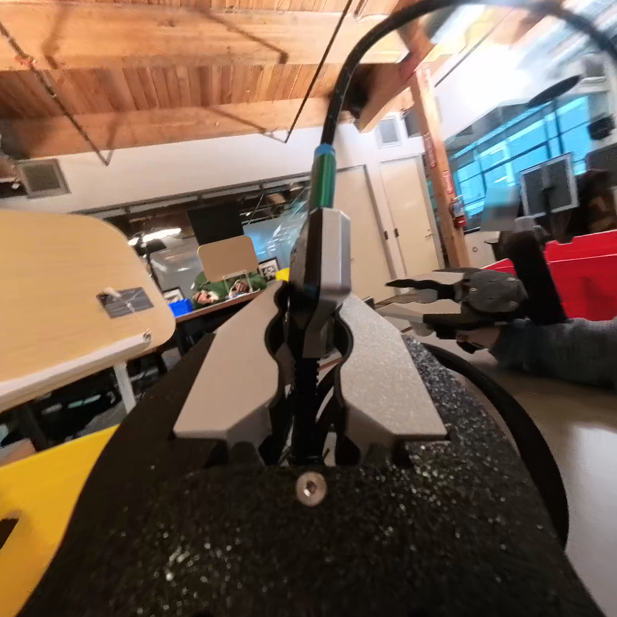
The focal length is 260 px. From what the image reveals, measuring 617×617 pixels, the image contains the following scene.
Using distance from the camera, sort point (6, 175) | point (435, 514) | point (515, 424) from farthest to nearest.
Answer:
1. point (6, 175)
2. point (515, 424)
3. point (435, 514)

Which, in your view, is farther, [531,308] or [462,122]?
[462,122]

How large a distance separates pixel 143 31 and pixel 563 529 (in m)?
3.554

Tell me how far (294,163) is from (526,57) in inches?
137.07

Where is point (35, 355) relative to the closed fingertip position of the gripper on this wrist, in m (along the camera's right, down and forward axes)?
(-0.298, 0.067, 0.129)

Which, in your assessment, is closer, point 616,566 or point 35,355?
point 616,566

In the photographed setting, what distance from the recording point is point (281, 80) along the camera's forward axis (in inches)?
137.25

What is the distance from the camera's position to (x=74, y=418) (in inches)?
72.22

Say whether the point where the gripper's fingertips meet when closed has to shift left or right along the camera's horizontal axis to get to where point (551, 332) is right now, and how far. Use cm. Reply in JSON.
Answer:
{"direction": "right", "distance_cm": 25.6}

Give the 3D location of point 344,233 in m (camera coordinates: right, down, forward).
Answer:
(0.013, -0.027, 0.094)

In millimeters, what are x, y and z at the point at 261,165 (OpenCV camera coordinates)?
(-708, -2148, 3892)

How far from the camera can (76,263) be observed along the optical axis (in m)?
0.363

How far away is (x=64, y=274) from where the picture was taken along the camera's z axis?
345 millimetres

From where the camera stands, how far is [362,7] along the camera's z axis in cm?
276.8

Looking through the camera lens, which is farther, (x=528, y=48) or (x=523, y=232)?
(x=528, y=48)

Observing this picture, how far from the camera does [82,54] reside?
81.55 inches

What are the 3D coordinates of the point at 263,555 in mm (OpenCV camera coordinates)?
(-7, 40, 42)

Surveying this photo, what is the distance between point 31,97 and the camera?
266.6cm

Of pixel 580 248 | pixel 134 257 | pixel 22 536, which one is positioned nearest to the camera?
pixel 22 536

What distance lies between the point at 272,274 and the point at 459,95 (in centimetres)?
438.1

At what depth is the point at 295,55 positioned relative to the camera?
8.836 ft

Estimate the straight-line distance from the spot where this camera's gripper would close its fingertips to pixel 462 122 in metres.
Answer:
5.711

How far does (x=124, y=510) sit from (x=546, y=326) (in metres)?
0.372

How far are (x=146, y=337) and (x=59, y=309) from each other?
100mm

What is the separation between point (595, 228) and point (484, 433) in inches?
97.04

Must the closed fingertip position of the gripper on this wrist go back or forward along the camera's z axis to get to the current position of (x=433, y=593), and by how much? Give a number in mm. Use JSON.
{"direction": "back", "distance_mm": 114}

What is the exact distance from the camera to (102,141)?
3133 millimetres
